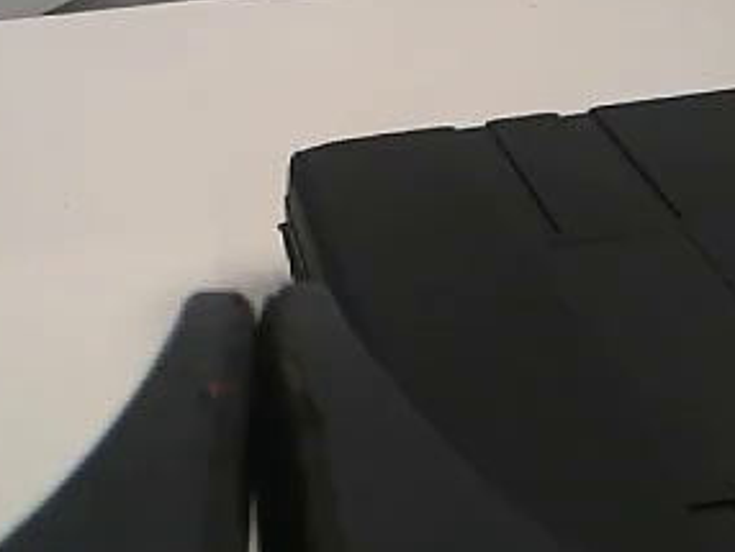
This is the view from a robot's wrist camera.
foreground pick, the case seen at (x=664, y=309) vs point (x=720, y=486) = point (x=720, y=486)
more distant of point (x=29, y=211) / point (x=610, y=234) = point (x=29, y=211)
closer one (point (x=669, y=530), point (x=222, y=545)) = point (x=222, y=545)
farther from lens, point (x=199, y=21) or point (x=548, y=232) = point (x=199, y=21)
Euclidean distance point (x=548, y=232) to the case seen at (x=664, y=309) (inches) = 1.8
